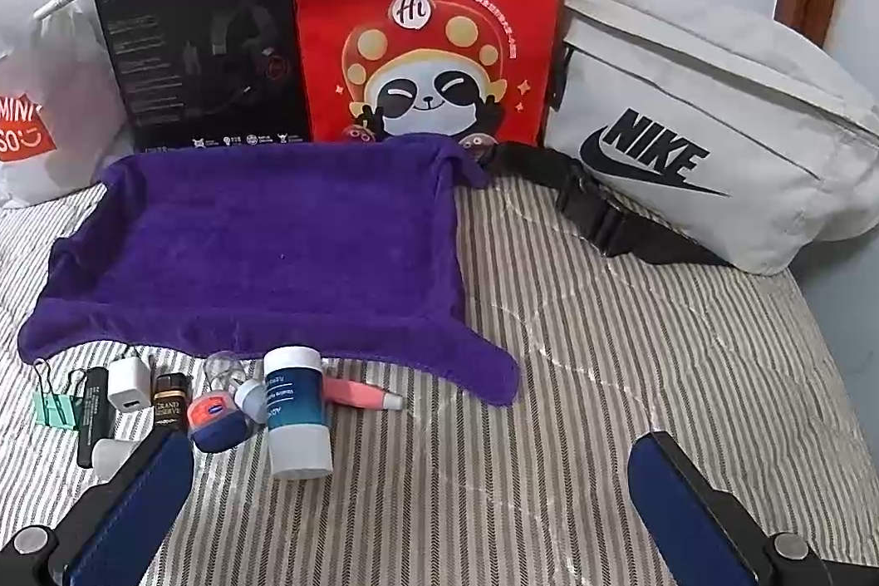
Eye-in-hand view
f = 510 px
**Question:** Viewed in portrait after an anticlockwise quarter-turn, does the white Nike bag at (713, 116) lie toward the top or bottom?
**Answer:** top

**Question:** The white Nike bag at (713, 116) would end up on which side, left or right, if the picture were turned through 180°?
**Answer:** left

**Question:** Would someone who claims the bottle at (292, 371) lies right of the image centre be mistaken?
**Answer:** yes

